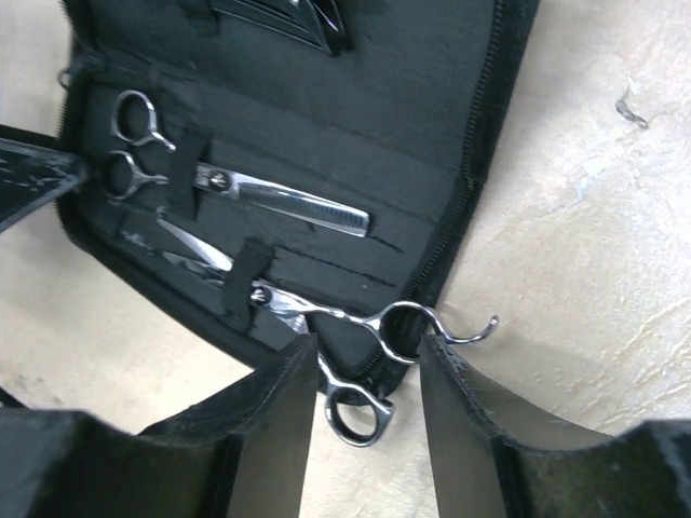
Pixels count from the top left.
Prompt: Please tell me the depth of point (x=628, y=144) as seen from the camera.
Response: 14.8cm

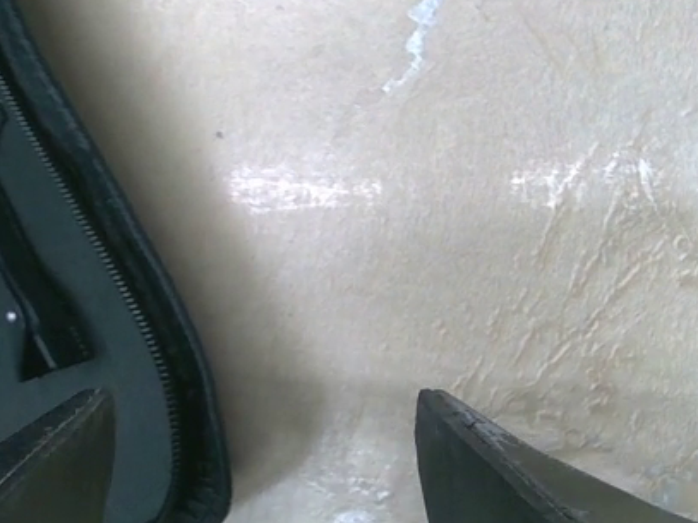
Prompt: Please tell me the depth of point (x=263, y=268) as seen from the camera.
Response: 20.1cm

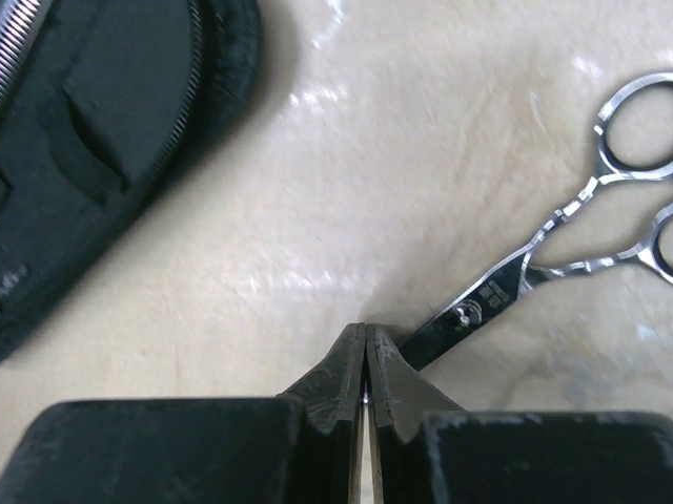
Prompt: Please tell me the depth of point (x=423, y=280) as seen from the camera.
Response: 14.1cm

